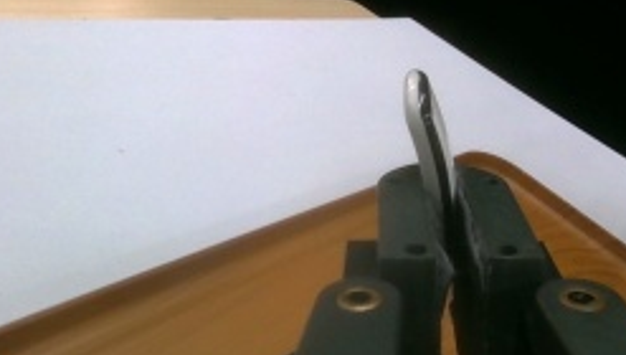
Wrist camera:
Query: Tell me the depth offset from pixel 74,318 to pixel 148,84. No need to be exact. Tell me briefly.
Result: About 155 mm.
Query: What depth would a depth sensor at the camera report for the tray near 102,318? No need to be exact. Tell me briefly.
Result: Close to 214 mm.
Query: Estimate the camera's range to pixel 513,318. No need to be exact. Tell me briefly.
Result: It's 75 mm away.
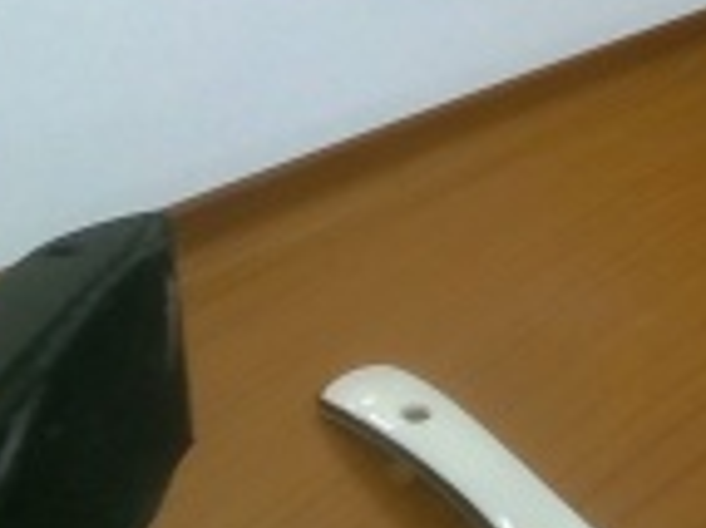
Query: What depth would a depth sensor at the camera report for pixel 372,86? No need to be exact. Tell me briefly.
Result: Close to 297 mm.
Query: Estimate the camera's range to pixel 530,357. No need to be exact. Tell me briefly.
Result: It's 223 mm away.
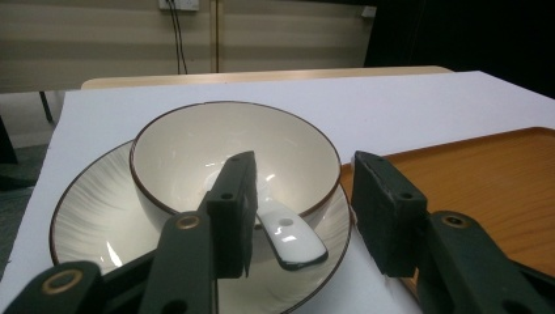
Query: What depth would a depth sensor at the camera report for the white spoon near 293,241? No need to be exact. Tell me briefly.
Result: Close to 99 mm.
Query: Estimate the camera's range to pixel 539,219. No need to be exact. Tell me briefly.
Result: It's 245 mm away.
